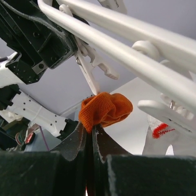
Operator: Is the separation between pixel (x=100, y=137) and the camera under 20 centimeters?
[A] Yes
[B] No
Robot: A
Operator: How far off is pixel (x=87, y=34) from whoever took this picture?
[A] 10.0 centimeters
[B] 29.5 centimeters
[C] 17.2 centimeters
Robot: A
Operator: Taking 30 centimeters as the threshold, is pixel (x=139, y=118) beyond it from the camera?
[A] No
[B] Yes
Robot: B
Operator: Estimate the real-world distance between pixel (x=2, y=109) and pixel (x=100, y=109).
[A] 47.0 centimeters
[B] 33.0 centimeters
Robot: A
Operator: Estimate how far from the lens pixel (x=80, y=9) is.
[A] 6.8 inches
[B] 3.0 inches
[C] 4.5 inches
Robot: C
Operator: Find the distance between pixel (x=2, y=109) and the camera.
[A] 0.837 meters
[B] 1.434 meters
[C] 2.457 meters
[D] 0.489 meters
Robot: D
